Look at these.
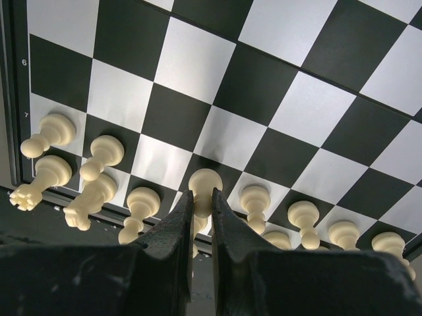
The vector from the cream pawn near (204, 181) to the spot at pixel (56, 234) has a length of 19.3 cm.
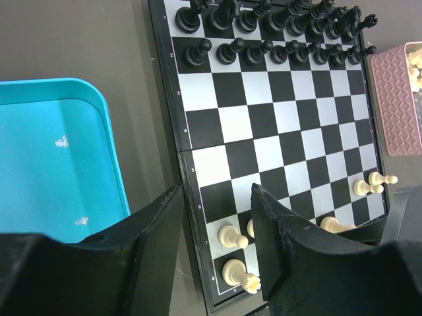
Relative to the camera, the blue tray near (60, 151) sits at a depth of 20.8 cm.
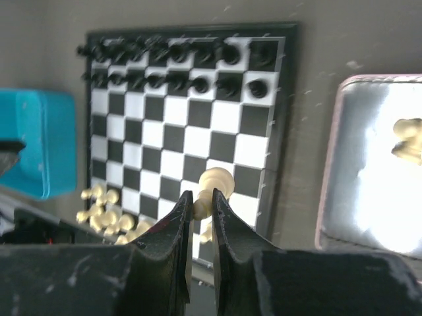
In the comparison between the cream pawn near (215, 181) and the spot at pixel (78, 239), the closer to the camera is the cream pawn near (215, 181).
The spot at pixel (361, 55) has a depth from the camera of 25.6 cm.
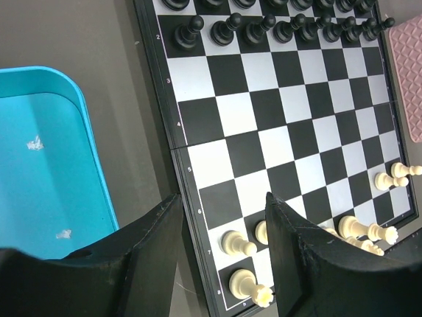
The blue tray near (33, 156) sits 20.4 cm from the camera.
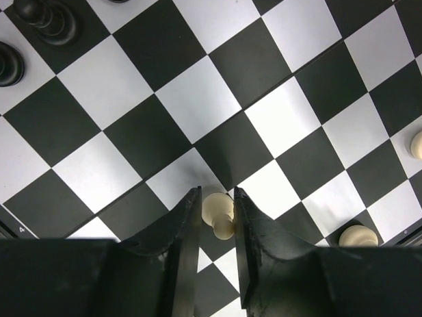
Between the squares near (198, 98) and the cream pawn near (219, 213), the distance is 6.5 cm.
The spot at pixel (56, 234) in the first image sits 25.8 cm from the camera.
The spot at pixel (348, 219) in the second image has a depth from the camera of 33.9 cm.
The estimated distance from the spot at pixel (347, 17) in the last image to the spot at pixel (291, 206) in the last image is 11.7 cm.
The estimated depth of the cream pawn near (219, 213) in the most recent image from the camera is 14.8 cm.
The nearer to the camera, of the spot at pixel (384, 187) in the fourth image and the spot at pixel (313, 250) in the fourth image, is the spot at pixel (313, 250) in the fourth image.
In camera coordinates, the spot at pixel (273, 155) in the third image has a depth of 29.0 cm.
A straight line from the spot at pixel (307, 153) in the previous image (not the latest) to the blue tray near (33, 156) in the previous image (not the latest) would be 23.9 cm long.
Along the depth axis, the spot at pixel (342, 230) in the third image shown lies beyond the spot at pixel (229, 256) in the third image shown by 22.0 cm.
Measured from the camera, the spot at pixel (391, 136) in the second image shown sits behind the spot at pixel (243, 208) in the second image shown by 15.0 cm.
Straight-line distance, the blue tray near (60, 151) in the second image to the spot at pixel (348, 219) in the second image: 34.1 cm.
